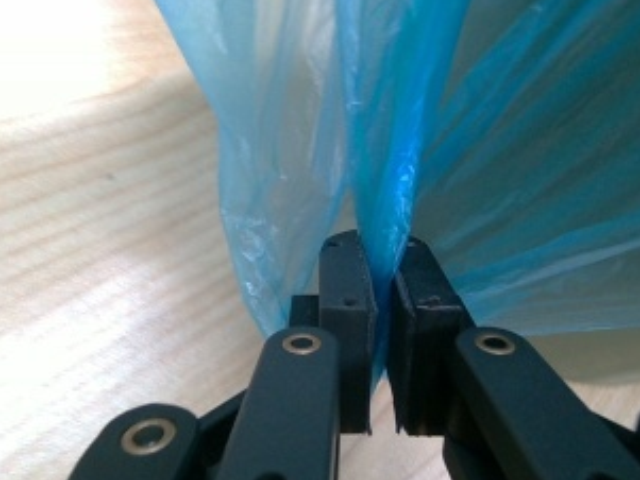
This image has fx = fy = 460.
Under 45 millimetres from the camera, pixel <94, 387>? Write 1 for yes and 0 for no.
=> 0
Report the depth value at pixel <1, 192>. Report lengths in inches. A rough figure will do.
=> 5 inches
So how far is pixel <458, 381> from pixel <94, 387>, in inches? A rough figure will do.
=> 3 inches
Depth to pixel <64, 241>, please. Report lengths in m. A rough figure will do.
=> 0.11 metres
